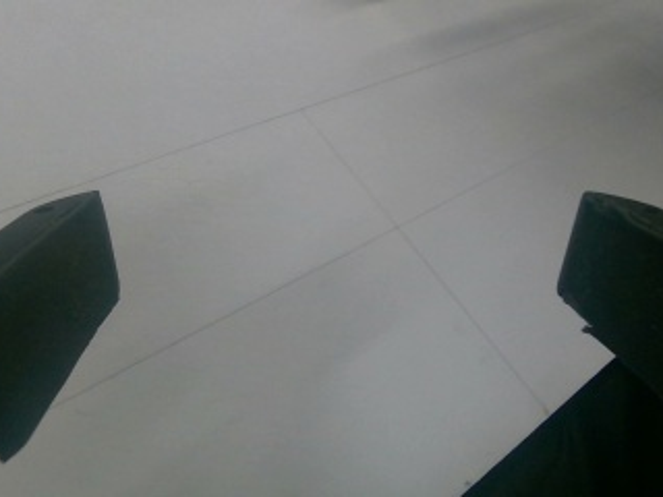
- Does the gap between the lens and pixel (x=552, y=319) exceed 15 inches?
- nope
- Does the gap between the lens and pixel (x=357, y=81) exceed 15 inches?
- nope
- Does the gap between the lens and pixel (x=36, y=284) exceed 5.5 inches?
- nope
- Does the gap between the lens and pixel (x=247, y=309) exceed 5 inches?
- yep
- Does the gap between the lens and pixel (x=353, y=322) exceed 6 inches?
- yep
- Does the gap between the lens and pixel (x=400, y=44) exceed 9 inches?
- yep
